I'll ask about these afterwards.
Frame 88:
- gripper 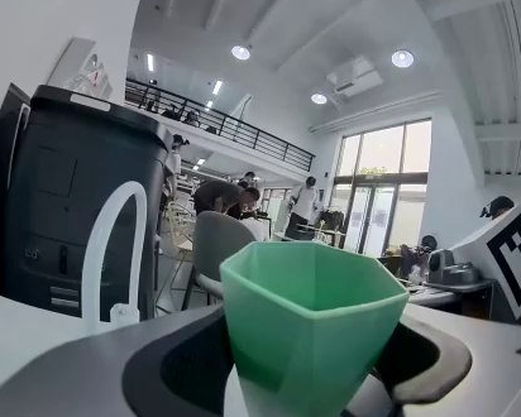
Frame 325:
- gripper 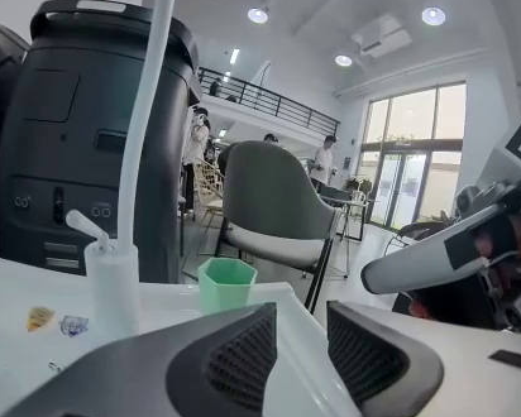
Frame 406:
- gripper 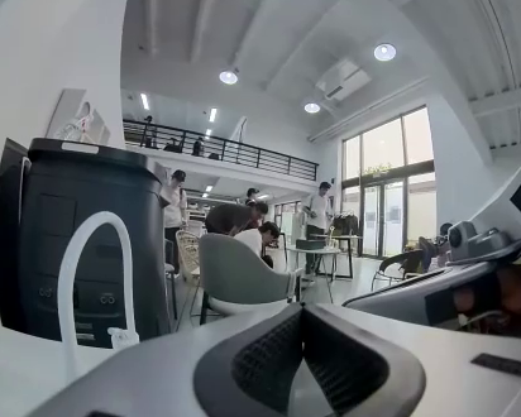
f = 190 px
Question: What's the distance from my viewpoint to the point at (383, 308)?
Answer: 9.7 cm

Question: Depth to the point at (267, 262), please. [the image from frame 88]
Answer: 11.0 cm

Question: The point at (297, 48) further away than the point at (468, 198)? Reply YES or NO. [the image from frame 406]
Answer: YES

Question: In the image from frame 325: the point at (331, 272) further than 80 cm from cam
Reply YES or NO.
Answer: YES

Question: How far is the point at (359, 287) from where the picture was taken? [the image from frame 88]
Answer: 9.2 cm

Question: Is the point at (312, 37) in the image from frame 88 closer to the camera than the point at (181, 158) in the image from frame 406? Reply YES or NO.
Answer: YES

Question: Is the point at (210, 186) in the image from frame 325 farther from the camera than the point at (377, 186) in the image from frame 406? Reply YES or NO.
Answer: NO

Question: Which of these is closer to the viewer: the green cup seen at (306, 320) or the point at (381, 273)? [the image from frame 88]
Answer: The green cup seen at (306, 320)

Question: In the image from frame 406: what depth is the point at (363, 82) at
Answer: 429.4 cm

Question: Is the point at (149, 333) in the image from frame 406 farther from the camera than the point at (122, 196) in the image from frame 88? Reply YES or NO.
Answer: YES

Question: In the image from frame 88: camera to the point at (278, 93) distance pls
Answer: 580.1 cm

